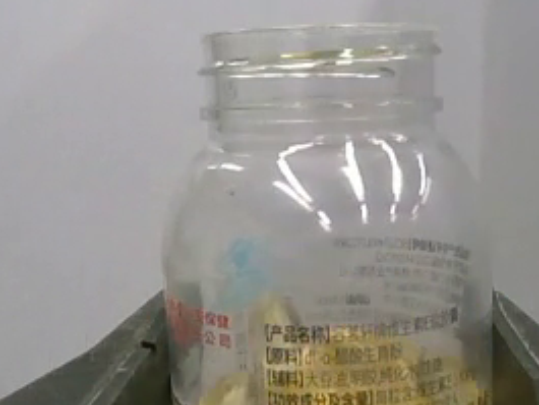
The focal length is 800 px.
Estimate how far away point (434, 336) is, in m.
0.110
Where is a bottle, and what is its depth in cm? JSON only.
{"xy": [330, 269], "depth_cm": 10.5}
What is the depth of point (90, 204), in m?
0.919
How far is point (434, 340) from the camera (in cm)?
11.0
